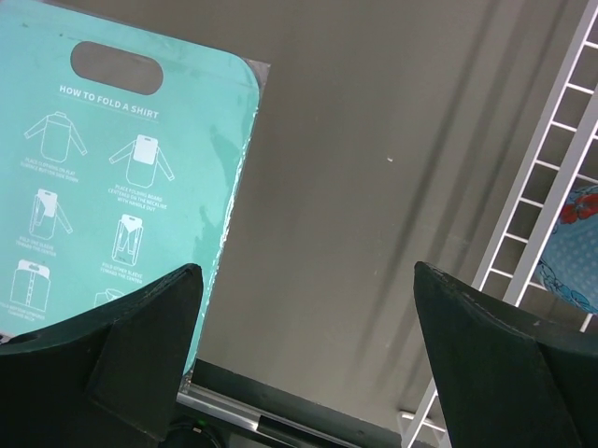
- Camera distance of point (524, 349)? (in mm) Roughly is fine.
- 71 millimetres.
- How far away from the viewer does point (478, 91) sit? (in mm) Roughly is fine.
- 283 millimetres.
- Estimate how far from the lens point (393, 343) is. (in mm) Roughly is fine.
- 316 millimetres.
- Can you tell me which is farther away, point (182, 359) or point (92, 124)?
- Point (92, 124).
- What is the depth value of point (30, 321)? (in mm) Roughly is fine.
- 348 millimetres.
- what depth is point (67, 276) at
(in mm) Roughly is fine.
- 338 millimetres.
